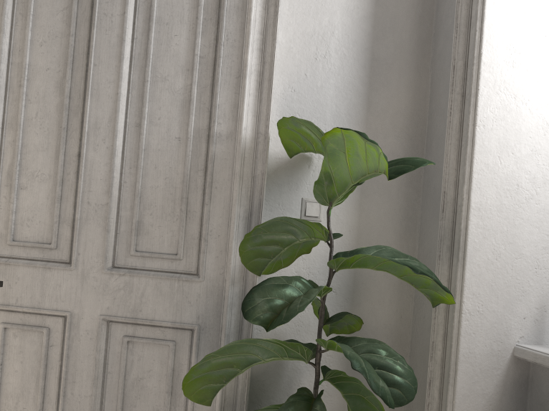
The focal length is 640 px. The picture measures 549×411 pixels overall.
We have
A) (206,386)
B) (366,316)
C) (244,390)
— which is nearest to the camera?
(206,386)

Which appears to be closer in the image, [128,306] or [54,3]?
[128,306]

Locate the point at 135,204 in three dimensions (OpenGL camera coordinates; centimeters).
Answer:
(-51, 0, -234)

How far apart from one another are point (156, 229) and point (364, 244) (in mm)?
764

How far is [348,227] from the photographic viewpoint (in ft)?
7.68

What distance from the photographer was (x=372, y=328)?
2347mm

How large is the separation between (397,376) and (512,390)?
0.55m

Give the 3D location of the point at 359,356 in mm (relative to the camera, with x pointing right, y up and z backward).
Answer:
(235, -418, -1743)

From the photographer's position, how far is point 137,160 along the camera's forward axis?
2.36m

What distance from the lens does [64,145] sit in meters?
2.42

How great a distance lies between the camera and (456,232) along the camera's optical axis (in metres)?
2.10

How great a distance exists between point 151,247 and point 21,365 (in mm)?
669

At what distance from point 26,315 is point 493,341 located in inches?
66.2

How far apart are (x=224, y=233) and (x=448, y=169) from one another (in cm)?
81

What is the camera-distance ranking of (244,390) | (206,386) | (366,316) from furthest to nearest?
(366,316) → (244,390) → (206,386)

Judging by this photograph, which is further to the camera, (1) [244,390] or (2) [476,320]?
(1) [244,390]

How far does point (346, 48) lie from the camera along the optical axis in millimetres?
2369

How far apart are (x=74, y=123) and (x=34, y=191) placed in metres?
0.30

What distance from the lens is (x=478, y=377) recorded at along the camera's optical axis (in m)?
2.03

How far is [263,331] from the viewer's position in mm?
2258

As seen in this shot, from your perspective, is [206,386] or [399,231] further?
[399,231]

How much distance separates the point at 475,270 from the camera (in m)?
2.05

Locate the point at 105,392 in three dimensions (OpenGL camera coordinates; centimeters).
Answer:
(-62, -69, -232)
